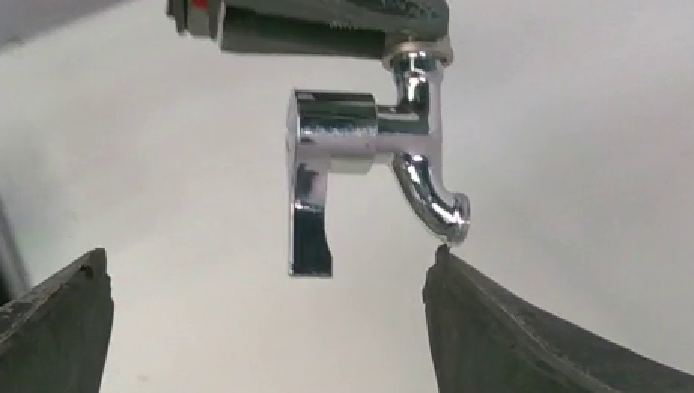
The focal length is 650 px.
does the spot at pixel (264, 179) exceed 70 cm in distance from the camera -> no
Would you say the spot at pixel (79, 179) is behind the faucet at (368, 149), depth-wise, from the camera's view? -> yes
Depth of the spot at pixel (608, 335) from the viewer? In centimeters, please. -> 47.9 cm
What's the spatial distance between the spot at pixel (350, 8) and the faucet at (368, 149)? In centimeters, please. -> 4.9 cm
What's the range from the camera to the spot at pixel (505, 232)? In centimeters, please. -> 52.3 cm
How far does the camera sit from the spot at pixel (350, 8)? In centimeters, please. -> 22.3 cm
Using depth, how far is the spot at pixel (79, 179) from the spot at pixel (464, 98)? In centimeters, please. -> 34.7 cm
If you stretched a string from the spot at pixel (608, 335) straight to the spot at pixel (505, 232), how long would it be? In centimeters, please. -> 10.3 cm
